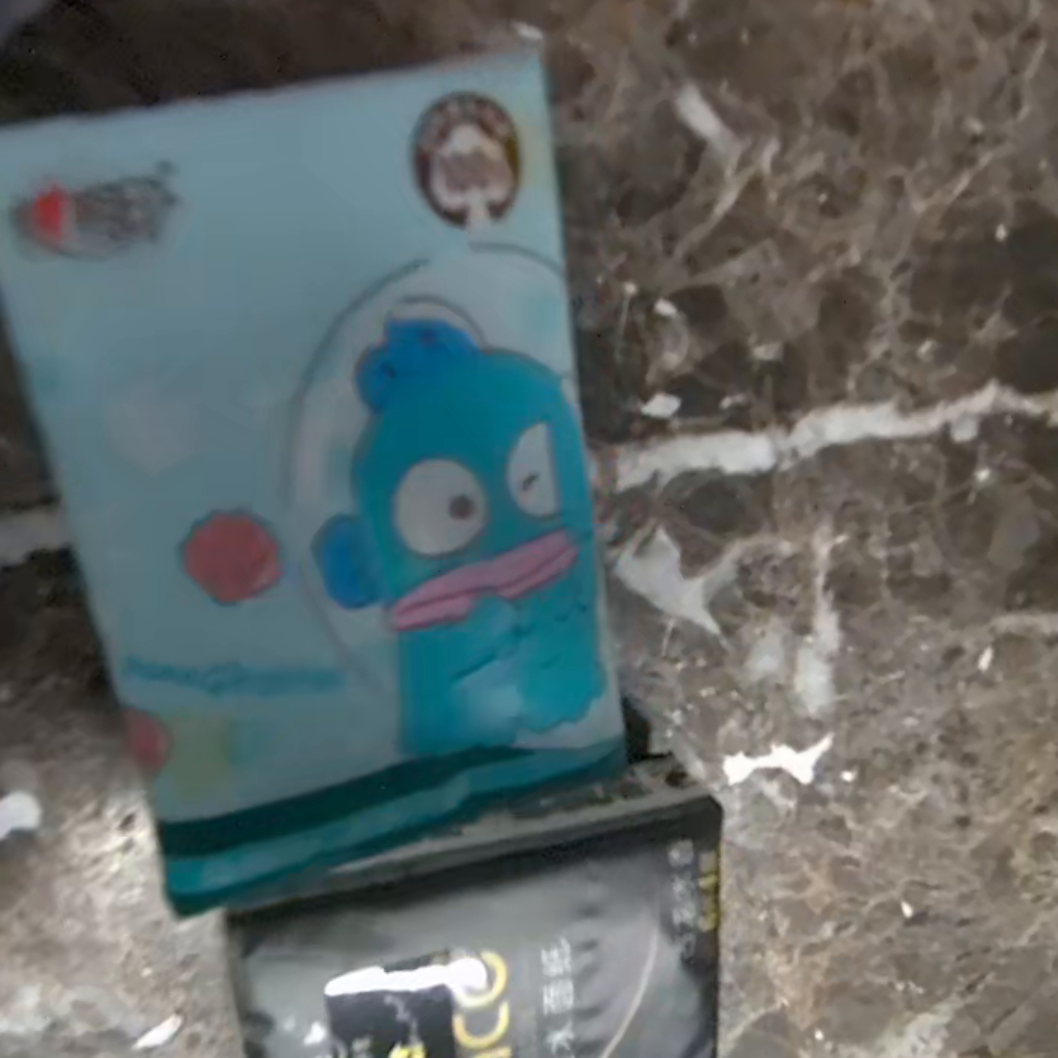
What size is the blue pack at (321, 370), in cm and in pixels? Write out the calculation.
Real size ≈ 6.8 cm
Edge pixels: (239, 97), (456, 816)
Apparent size = sqrt((456 - 239)^2 + (816 - 97)^2) = 751 px
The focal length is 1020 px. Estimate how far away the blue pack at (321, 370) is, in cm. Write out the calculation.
Distance from the camera = focal length * real size / apparent size = 1020 * 6.8 / 751 = 9.2 cm
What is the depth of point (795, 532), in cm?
14.6
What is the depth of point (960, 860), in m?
0.172
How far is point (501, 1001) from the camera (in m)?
0.125
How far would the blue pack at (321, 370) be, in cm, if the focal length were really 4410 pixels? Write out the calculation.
Distance from the camera = focal length * real size / apparent size = 4410 * 6.8 / 751 = 39.9 cm
